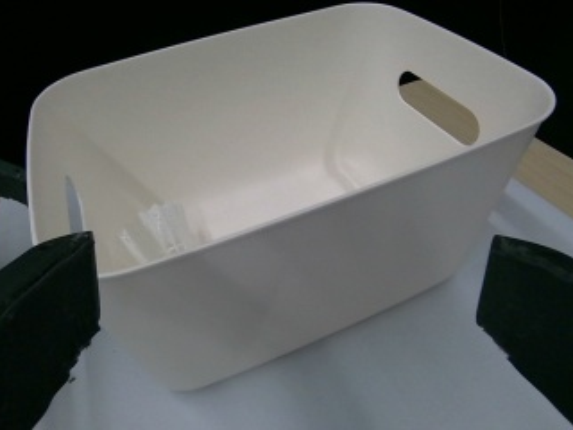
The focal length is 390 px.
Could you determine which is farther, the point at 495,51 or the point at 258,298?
the point at 495,51

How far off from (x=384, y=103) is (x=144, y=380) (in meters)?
0.282

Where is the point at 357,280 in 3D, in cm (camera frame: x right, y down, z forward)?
(3.8, 3.6, 22.0)

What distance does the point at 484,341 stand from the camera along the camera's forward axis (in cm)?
26.8

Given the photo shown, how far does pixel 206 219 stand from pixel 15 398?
29.5 centimetres

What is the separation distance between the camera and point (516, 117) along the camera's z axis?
0.231 metres

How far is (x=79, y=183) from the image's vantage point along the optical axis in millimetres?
249

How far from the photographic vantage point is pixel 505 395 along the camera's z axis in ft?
0.802

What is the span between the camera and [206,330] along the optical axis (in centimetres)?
18.8

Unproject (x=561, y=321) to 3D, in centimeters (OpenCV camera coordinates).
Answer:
(4.5, 1.7, 6.8)

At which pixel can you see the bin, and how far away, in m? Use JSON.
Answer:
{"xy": [299, 260], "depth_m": 0.179}

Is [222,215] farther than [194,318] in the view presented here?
Yes

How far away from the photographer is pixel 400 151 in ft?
1.088

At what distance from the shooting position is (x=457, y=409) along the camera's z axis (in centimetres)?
23.9

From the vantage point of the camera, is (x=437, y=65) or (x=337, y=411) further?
(x=437, y=65)

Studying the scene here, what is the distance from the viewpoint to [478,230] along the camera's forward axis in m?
0.253

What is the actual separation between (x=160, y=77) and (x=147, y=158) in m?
0.067

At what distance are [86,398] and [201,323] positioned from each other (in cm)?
13.1
